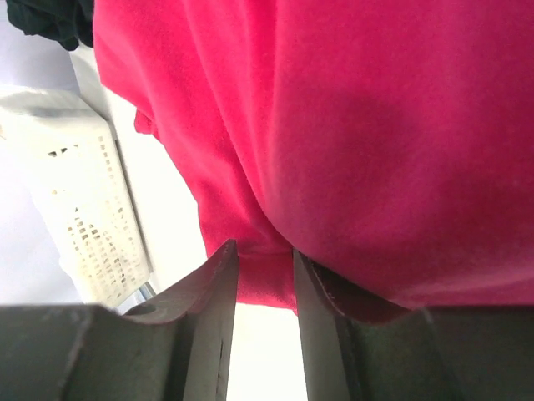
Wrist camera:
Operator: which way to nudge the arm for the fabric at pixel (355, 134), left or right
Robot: right
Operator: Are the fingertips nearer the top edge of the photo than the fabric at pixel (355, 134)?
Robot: no
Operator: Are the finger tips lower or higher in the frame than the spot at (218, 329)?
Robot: higher
